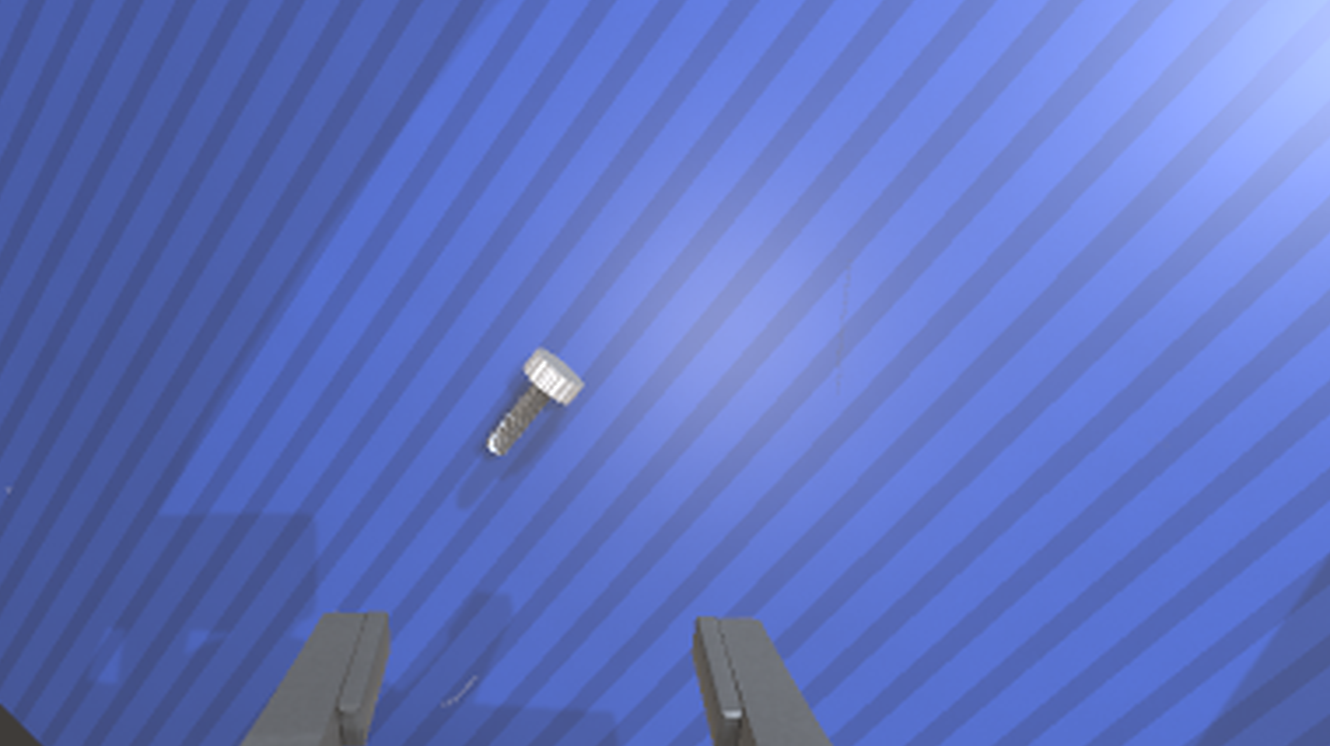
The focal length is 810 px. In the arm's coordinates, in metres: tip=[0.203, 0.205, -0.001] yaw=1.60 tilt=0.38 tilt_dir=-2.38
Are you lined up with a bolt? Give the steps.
Bolt: at (533, 404)
Where the gripper would land: (641, 489)
Error right in the picture ≈ -0.021 m
Error up in the picture ≈ 0.019 m
Picture right, in the arm's axes = (cos(yaw), sin(yaw)) = (cos(1.60), sin(1.60)) = (-0.029, 1.000)
Picture up, in the arm's axes = (-sin(yaw), cos(yaw)) = (-1.000, -0.029)
Move = error right * picture right + error up * picture up = -0.021 * (-0.029, 1.000) + 0.019 * (-1.000, -0.029) = (-0.018, -0.022) m
Target = tip + move = (0.203, 0.205) + (-0.018, -0.022) = (0.185, 0.183) m
Distance to move = sqrt((-0.018)^2 + (-0.022)^2) = 0.028 m
Lined up (within 0.02 m)? 0.028 >= 0.02, so no
